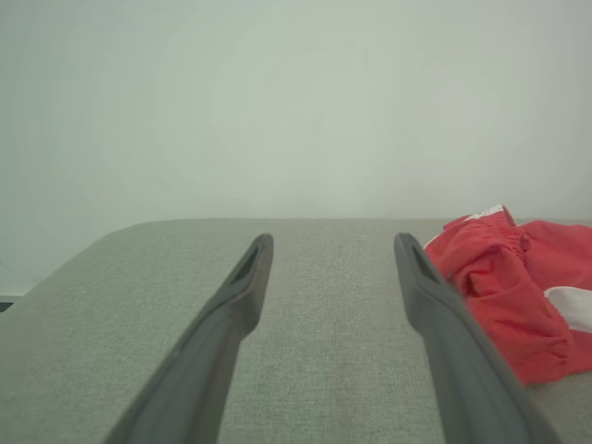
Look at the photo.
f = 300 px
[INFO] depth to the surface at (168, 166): 62.7 centimetres.
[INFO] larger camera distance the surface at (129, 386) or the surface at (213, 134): The surface at (213, 134).
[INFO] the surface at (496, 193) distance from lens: 59.2 centimetres.
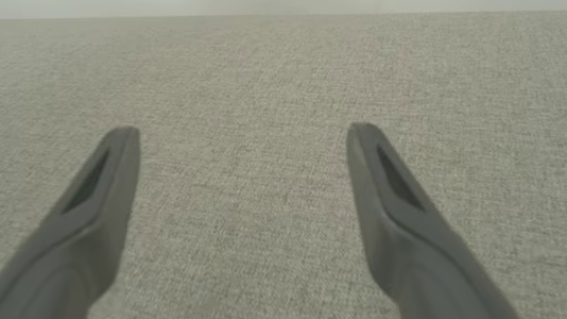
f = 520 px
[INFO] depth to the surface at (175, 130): 21.8 centimetres.
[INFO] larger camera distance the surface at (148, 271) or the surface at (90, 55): The surface at (90, 55).
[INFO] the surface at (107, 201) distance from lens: 8.9 centimetres.
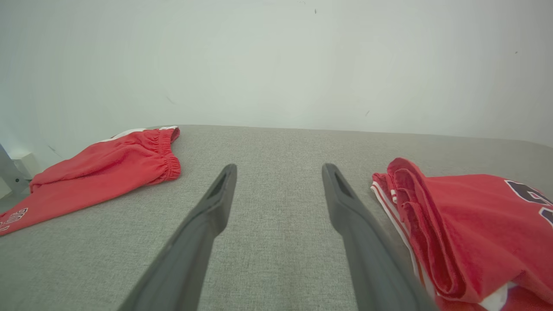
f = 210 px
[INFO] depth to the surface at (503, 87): 56.8 centimetres.
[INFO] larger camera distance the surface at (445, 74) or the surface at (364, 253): The surface at (445, 74).
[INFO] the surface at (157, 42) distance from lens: 53.3 centimetres.
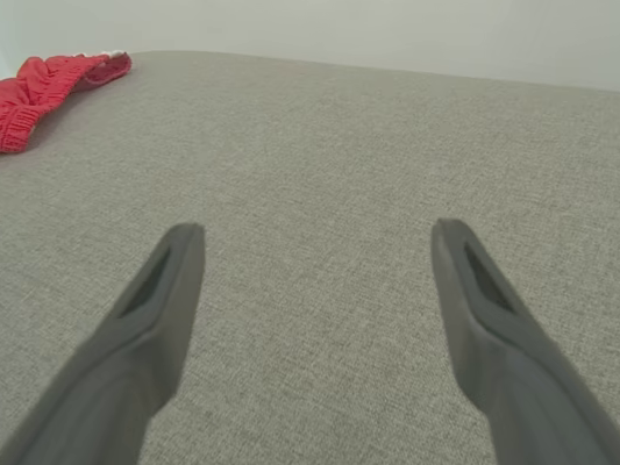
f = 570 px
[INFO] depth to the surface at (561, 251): 22.0 centimetres.
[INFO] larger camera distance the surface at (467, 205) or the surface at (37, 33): The surface at (37, 33).
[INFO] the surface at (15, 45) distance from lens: 103.8 centimetres.
